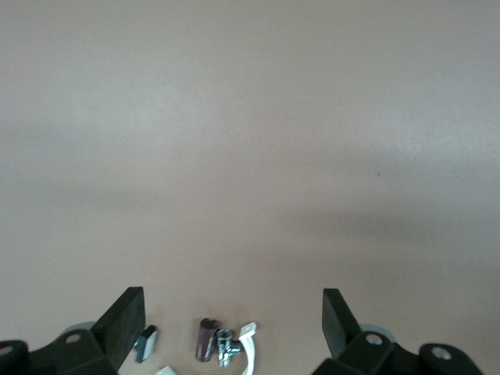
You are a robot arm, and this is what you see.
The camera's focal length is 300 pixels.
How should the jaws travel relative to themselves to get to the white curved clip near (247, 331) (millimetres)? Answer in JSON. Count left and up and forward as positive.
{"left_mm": -1, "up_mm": -188, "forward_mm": 299}

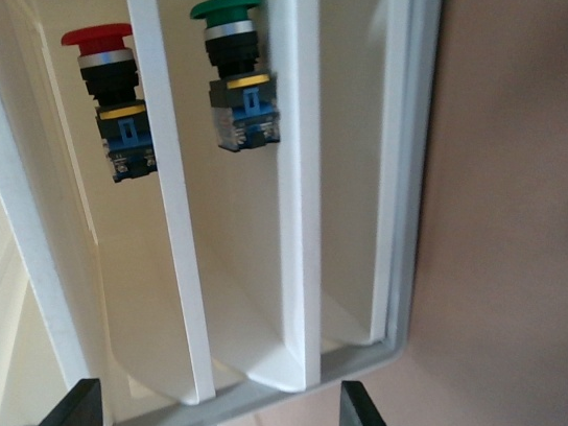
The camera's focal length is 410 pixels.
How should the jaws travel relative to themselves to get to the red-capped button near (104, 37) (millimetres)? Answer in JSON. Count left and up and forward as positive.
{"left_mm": 60, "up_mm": 164, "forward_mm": 50}

